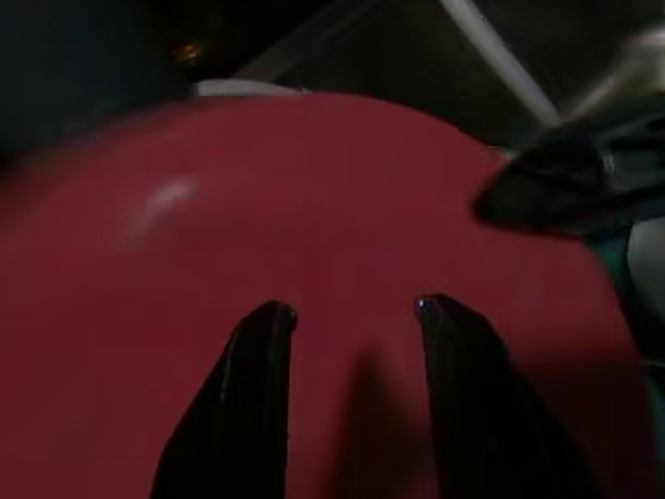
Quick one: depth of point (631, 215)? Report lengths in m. 0.170 metres.
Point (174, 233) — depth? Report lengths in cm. 20.8 centimetres.
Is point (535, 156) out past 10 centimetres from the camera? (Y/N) Y.
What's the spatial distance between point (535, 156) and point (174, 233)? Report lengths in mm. 111 millimetres.
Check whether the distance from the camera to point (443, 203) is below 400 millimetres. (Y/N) Y.
